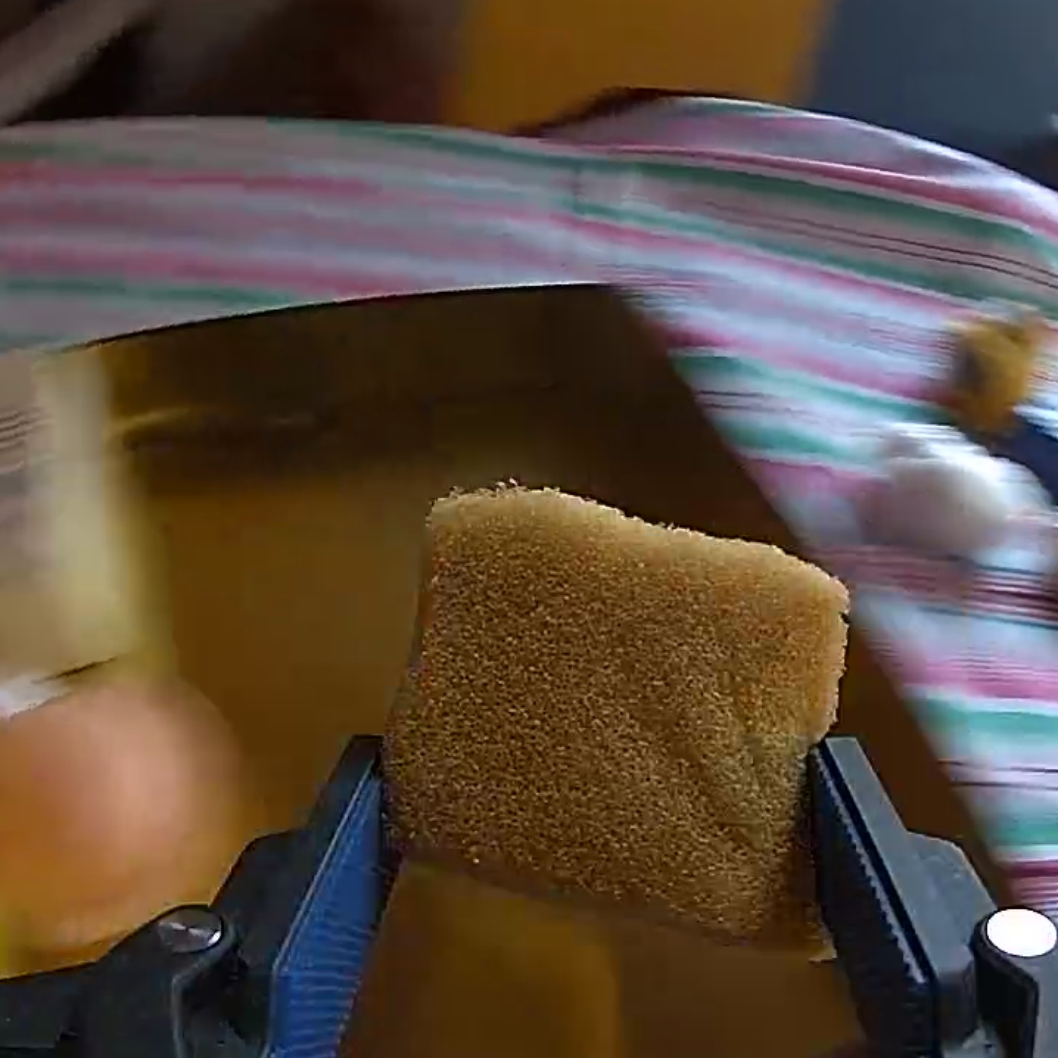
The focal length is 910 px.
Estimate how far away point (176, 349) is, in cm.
30.8
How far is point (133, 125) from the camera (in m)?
0.496
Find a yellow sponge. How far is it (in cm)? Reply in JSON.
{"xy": [616, 697], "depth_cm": 11.3}
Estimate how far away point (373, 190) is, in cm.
48.6
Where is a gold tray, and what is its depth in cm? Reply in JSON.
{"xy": [517, 1044], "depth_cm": 21.0}
